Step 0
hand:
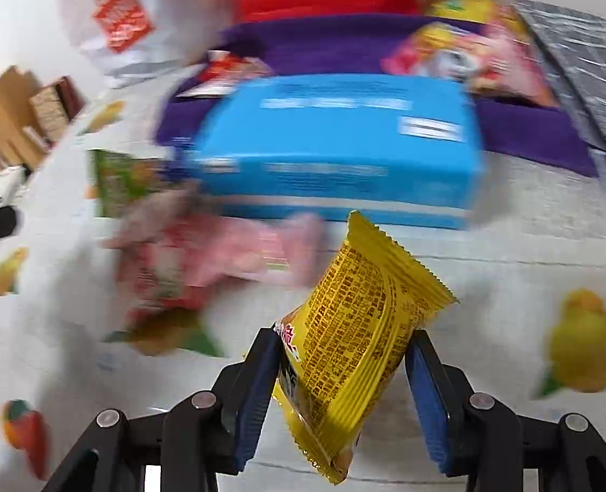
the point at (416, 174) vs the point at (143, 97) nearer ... point at (416, 174)
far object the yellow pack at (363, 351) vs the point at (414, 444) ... point at (414, 444)
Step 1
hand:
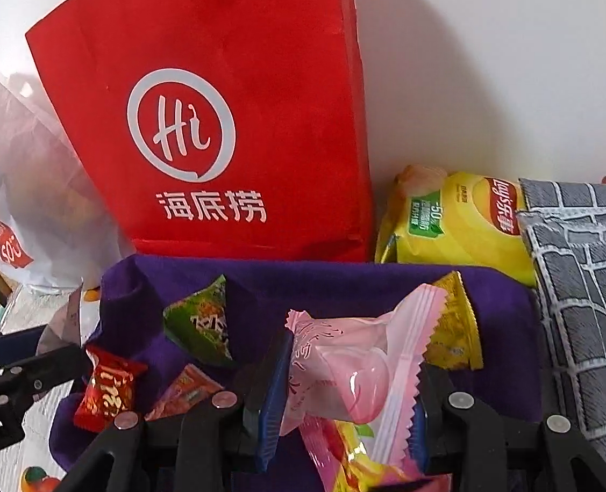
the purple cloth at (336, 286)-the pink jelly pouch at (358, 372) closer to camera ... pink jelly pouch
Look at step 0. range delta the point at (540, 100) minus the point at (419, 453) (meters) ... 0.06
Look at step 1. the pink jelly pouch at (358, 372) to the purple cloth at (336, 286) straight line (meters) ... 0.15
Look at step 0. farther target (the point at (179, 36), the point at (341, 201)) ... point at (179, 36)
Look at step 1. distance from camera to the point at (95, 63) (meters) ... 0.16
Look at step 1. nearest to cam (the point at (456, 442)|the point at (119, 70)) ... point at (456, 442)
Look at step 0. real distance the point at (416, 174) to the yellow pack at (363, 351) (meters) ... 0.09
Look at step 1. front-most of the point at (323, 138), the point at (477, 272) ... point at (323, 138)
